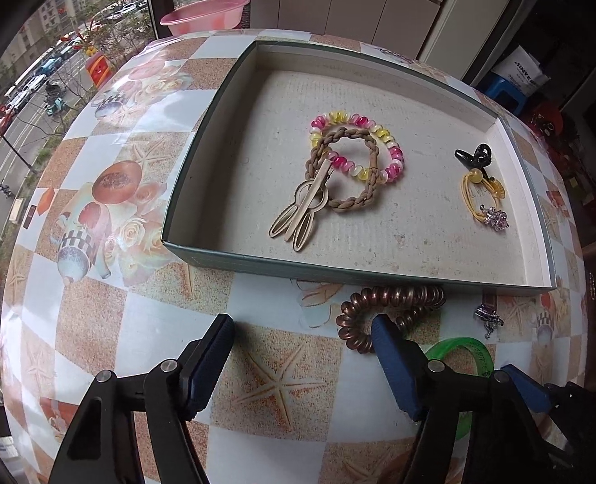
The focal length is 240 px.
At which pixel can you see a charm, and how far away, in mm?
[479, 198], 168 mm

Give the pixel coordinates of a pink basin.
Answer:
(199, 14)

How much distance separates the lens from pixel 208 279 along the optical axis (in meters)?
0.129

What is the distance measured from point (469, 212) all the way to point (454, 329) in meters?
0.095

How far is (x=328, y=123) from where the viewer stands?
169 millimetres

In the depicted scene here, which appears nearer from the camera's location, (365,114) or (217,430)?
(217,430)

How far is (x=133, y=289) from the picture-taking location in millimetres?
121

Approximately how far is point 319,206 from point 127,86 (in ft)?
0.902

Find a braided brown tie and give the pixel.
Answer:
(354, 200)

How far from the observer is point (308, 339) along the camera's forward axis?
0.402 ft

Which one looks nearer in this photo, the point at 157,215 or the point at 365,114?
the point at 157,215

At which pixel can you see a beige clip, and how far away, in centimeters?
(295, 221), 14.0 centimeters

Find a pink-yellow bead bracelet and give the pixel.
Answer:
(393,151)

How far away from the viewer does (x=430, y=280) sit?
10.3cm

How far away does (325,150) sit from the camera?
0.154 m

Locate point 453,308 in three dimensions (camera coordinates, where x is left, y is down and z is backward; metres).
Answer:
(-0.106, 0.044, -0.136)

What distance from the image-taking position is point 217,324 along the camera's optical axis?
10.2 centimetres

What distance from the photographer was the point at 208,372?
77mm

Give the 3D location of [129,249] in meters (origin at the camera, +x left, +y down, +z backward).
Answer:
(0.109, 0.003, -0.129)

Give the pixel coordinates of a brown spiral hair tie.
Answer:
[378, 307]

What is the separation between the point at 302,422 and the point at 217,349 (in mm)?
67

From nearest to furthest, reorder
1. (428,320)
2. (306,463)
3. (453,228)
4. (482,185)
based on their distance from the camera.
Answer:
(306,463)
(428,320)
(453,228)
(482,185)

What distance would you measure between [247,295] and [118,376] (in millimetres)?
102
